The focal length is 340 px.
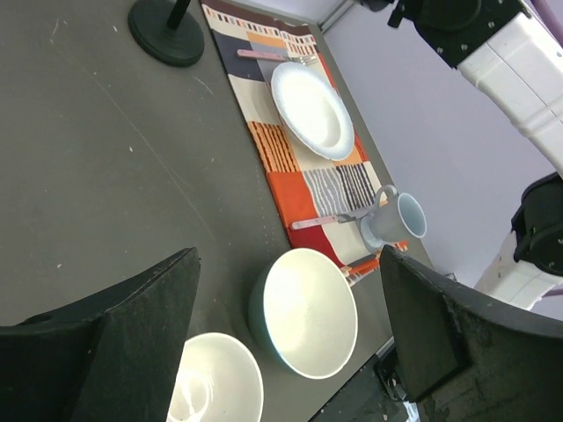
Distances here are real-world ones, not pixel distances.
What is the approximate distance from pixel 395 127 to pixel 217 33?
0.48m

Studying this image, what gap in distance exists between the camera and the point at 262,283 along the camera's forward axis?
39.3 centimetres

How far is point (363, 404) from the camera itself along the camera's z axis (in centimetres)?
50.8

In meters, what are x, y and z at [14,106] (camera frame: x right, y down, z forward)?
(-0.281, -0.109, 0.352)

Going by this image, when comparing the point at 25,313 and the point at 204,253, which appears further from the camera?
the point at 204,253

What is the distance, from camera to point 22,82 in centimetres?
36.6

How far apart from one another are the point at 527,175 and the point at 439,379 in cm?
77.4

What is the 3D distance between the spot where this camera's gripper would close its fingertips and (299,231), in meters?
0.40

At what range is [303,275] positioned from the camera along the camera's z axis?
473 mm

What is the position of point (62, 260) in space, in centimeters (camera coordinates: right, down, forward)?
(-21.8, 4.8, 33.0)

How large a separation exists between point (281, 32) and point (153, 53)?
352mm

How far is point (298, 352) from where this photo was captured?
0.45 metres

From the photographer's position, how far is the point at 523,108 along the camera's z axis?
0.902 ft

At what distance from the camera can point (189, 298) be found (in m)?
0.14

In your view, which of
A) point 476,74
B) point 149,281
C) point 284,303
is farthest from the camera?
point 284,303

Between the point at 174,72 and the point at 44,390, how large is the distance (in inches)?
20.56

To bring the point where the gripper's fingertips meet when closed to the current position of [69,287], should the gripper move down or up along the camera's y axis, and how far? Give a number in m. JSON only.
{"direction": "down", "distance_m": 0.053}

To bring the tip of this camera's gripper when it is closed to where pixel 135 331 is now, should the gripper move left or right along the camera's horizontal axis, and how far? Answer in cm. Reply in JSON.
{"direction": "left", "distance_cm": 4.0}

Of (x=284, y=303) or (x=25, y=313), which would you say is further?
(x=284, y=303)

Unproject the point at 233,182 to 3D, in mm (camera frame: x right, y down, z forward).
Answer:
(-77, -43, 506)

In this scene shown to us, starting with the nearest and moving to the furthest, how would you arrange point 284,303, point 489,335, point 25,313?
point 489,335
point 25,313
point 284,303

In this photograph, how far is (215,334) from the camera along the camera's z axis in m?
0.34

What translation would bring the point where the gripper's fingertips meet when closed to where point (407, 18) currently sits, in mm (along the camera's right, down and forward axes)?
(89, -163, 103)

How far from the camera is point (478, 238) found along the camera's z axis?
790 mm

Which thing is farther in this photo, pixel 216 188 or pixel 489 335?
pixel 216 188

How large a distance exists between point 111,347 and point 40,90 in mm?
410

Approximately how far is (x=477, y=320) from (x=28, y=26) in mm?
521
